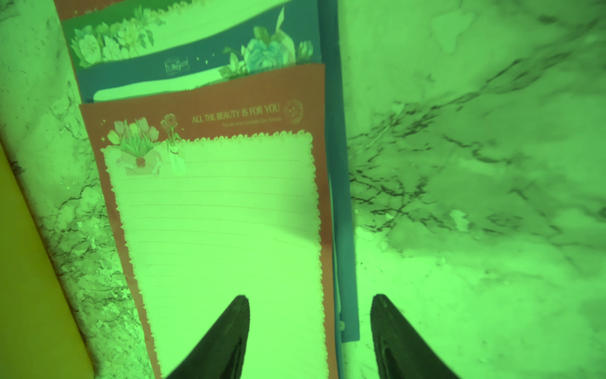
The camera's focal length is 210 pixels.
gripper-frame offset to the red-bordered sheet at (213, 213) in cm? 6.2 centimeters to the left, then 1.1 centimeters up, then 5.6 centimeters forward.
